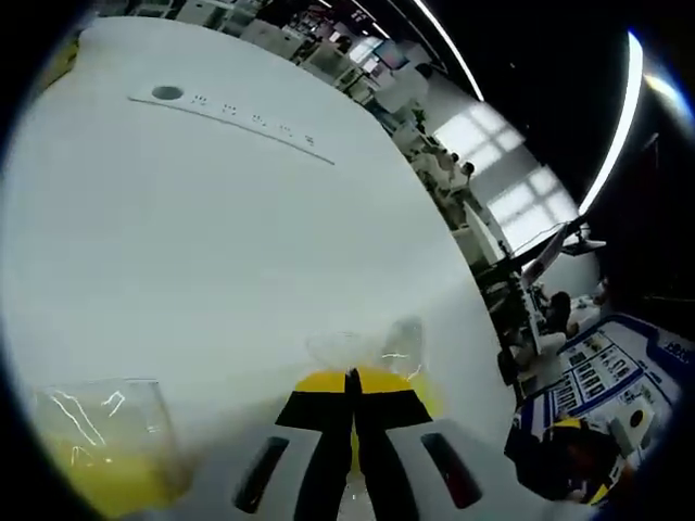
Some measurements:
From the camera, how far is point (x=418, y=84), in cm? Reply in plain English. -> Estimated at 219.8 cm.
Please report the distance between the lens and point (x=301, y=278). Report lengths in cm. Reply in plain English. -> Roughly 17.1 cm.
How long would a straight line from point (x=301, y=278) to point (x=418, y=84) be, in cm? Reply in plain English. -> Around 316.2 cm, point to point.
What depth would a depth sensor at the camera report for point (x=427, y=401), in cm? Reply in plain English. -> 19.4 cm.
How far off is point (x=427, y=401) from point (x=317, y=165), in cm? Reply in plain English. -> Somewhere around 30.5 cm.
camera to point (x=364, y=322) distance pls
Report lengths in cm. Reply in plain English. -> 19.3 cm or so.
